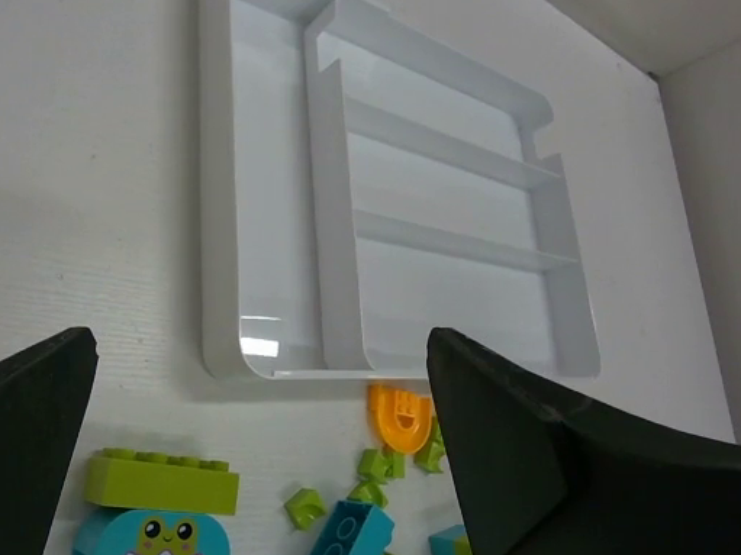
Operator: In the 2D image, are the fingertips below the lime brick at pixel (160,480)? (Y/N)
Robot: N.
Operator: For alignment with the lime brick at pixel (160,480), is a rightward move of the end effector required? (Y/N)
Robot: N.
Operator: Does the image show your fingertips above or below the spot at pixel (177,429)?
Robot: Above.
